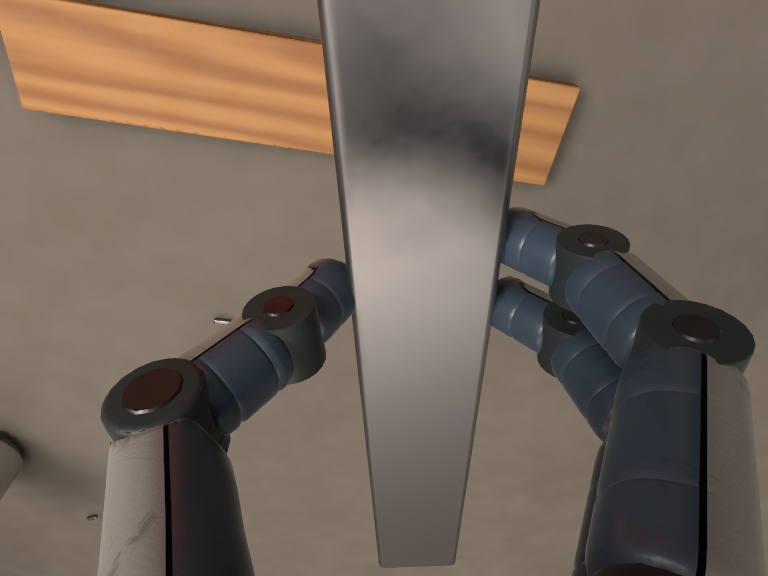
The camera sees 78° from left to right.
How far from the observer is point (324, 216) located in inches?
17.13

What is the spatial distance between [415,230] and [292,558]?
883mm

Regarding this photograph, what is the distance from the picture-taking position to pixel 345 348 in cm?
53.1

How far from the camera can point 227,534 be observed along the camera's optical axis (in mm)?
62

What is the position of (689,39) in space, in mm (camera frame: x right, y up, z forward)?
(228, 186, 351)

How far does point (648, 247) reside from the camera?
0.456m

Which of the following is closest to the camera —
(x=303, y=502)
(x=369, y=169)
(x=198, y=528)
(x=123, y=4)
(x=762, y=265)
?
(x=198, y=528)

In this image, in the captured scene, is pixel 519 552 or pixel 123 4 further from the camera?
pixel 519 552

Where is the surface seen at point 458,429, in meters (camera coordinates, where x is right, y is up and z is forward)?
(0.023, -0.044, 0.145)

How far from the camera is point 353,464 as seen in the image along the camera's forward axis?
25.97 inches

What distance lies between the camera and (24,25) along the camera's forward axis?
0.328 meters

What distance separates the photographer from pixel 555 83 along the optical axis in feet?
1.157

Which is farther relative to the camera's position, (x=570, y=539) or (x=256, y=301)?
(x=570, y=539)

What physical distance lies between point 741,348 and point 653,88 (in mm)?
384

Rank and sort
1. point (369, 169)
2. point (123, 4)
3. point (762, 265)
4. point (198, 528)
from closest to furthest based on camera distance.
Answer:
point (198, 528), point (369, 169), point (123, 4), point (762, 265)

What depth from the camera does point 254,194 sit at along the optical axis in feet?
1.385

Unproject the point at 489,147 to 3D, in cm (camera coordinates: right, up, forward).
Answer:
(2.0, 2.6, 8.7)

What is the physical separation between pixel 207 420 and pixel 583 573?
0.063 metres

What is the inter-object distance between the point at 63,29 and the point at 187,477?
0.389 metres

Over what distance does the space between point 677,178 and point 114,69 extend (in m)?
0.467

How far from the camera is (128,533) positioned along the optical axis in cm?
6.0

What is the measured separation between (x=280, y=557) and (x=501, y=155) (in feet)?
2.960

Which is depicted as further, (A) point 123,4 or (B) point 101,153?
(B) point 101,153
